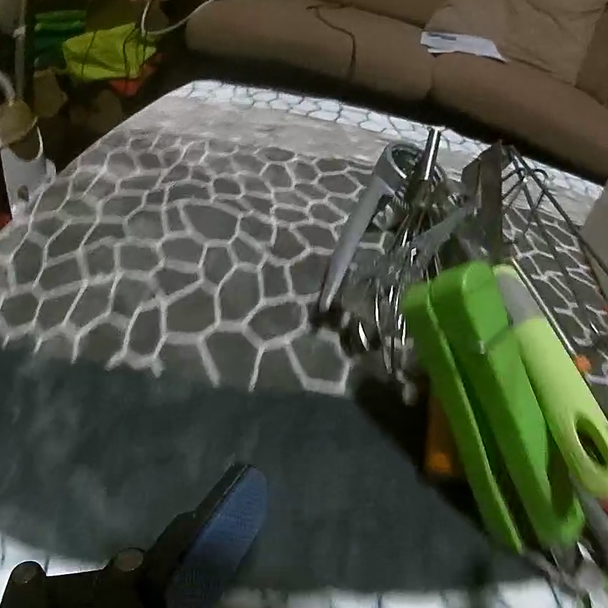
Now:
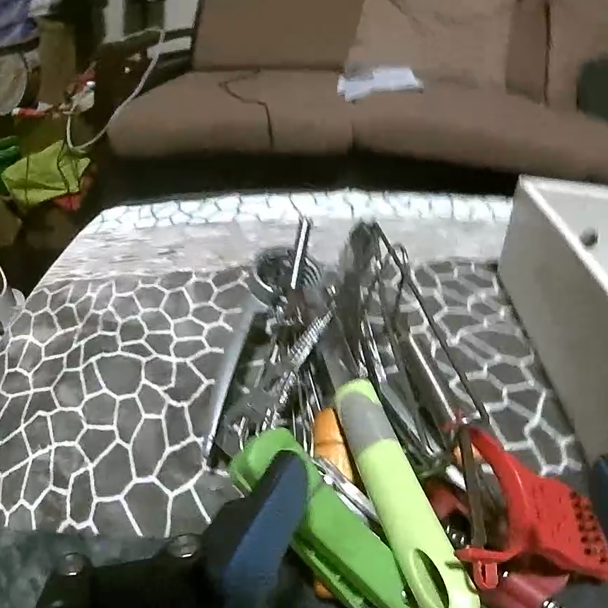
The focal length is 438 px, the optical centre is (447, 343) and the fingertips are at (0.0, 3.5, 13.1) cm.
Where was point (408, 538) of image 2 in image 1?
[570, 404]
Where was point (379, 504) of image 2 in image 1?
[535, 374]
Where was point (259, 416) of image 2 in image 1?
[394, 279]
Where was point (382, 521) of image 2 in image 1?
[538, 388]
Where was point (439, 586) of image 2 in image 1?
[595, 452]
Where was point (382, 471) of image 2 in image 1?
[542, 345]
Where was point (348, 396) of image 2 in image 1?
[505, 274]
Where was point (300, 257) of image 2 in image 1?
[432, 158]
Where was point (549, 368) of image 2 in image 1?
out of view
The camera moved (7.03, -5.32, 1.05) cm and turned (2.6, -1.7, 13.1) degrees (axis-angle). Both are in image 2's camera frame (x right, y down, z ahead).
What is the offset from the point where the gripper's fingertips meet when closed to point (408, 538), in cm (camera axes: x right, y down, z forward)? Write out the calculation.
Match in image 1: (570, 404)
Lens distortion: large, but it has little effect on this depth
With the camera's turn undone = (570, 404) rotated by (-2.6, 1.7, -13.1) degrees = (598, 393)
Disparity in x = 598 - 408 = 190 px
Pixels from centre = 598 - 447 = 151 px
Depth = (focal length * move right - pixels from centre * move ahead) / disparity = (438 * 7.03 - 151 * 1.05) / 190 = (3079.14 - 158.55) / 190 = 2920.59 / 190 = 15.4 cm
Right of the camera ≈ -1.5 cm
Down from the camera ≈ 7.4 cm
From the fingertips = (right, down, depth) - fingertips = (-1.5, 7.4, 15.4) - (0.0, 3.5, 13.1) = (-1.5, 3.9, 2.3) cm
Would the fingertips close on that exact spot? no
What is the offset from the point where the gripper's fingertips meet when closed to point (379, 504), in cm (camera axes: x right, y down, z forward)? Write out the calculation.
Match in image 1: (535, 374)
Lens distortion: small
With the camera's turn undone = (535, 374) rotated by (-2.6, 1.7, -13.1) degrees = (556, 372)
Disparity in x = 556 - 379 = 177 px
Pixels from centre = 556 - 447 = 109 px
Depth = (focal length * move right - pixels from centre * move ahead) / disparity = (438 * 7.03 - 109 * 1.05) / 177 = (3079.14 - 114.45) / 177 = 2964.69 / 177 = 16.7 cm
Right of the camera ≈ -2.8 cm
Down from the camera ≈ 6.5 cm
From the fingertips = (right, down, depth) - fingertips = (-2.8, 6.5, 16.7) - (0.0, 3.5, 13.1) = (-2.8, 3.0, 3.6) cm
Would the fingertips close on that exact spot? no
